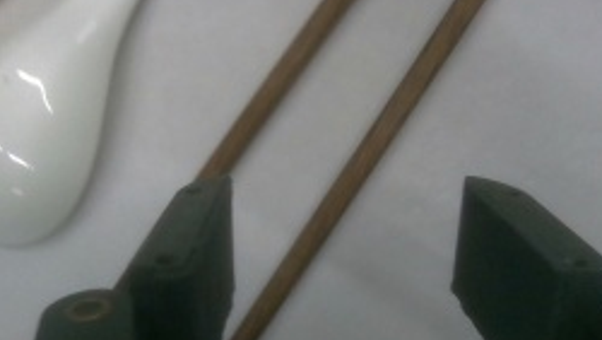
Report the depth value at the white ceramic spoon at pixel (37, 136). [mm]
roughly 142 mm
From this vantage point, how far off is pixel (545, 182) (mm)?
roughly 138 mm
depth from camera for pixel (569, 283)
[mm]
roughly 68 mm
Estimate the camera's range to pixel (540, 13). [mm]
roughly 143 mm
